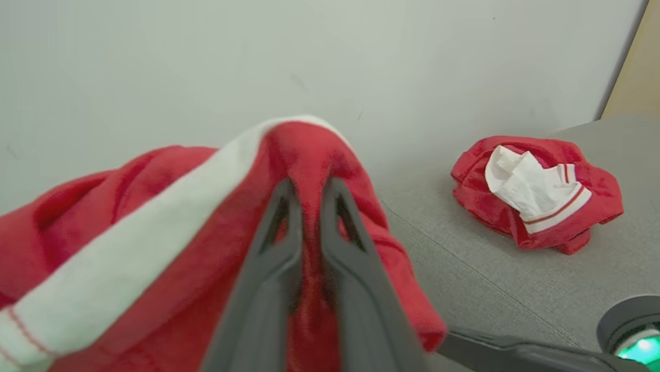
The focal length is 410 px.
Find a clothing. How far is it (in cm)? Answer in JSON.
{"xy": [533, 191], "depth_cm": 46.9}
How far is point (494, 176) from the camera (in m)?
0.509
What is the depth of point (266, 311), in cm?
6.9
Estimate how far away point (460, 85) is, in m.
0.988
